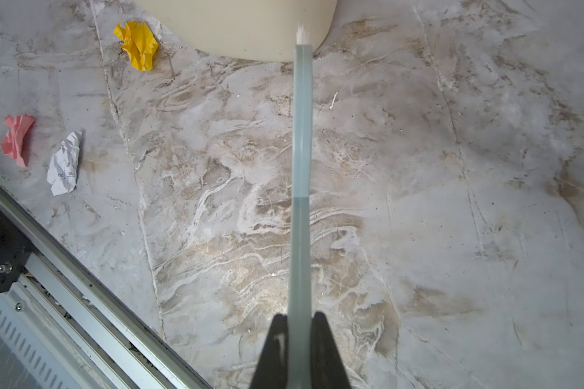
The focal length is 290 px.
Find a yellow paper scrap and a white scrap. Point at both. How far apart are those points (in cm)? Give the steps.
Yellow paper scrap: pixel (136, 36), depth ≈ 36.3 cm
White scrap: pixel (62, 171), depth ≈ 38.4 cm
Gap across the image ≈ 19.5 cm
Depth gap = 38.4 - 36.3 = 2.1 cm
Total distance = √(gap across the image² + depth gap²) = √(19.5² + 2.1²) = 19.6 cm
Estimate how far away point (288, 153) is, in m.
0.31
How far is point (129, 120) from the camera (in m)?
0.37
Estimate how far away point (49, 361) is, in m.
0.35
